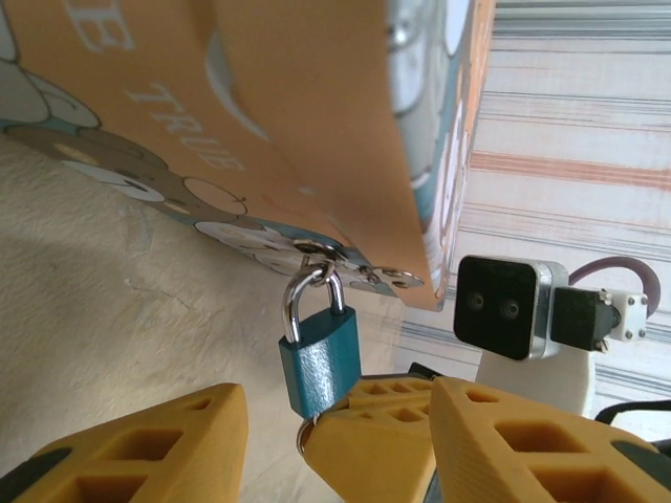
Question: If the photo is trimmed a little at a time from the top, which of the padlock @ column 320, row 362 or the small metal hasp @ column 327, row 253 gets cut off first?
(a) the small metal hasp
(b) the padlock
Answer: (a)

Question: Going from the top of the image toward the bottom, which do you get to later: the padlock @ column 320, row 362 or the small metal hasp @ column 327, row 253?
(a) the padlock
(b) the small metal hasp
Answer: (a)

